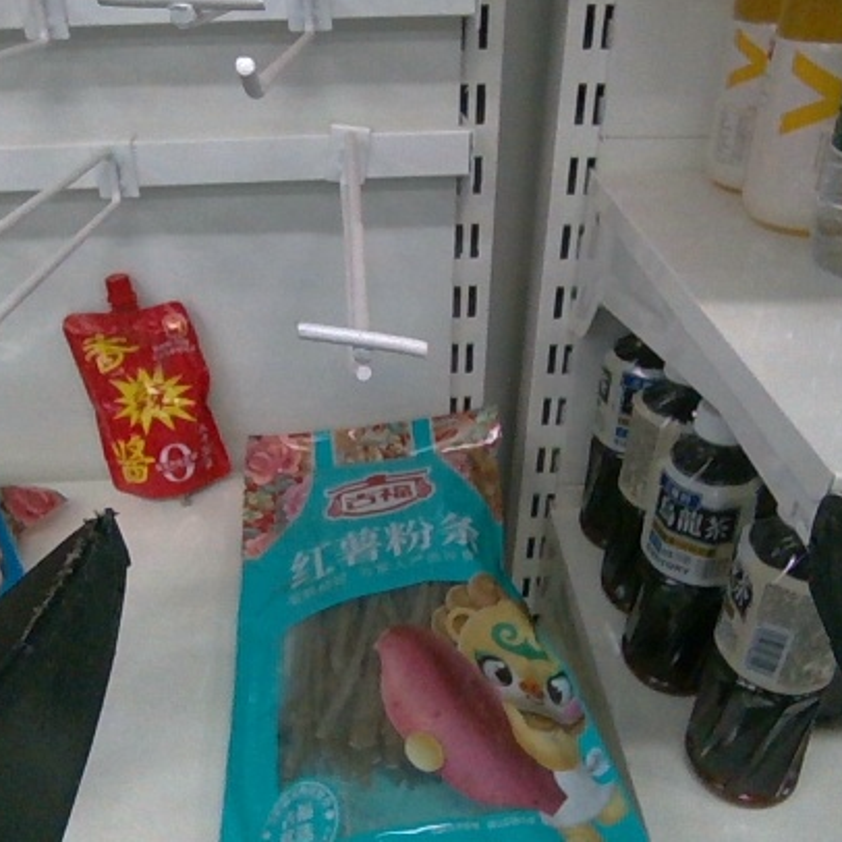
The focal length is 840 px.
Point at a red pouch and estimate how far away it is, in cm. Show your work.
Location: (146, 403)
Endpoints: (112, 274), (182, 496)
Span in pixels = sqrt((182 - 112)**2 + (496 - 274)**2) = 233 px
Physical span ~ 17.8 cm
Depth = focal length * physical span / span in pixels = 840 * 17.8 / 233 = 64.2 cm
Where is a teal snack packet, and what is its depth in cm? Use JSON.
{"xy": [411, 679], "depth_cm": 43.7}
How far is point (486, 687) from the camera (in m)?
0.438
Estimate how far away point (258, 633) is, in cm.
50.5
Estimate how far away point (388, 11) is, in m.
0.490
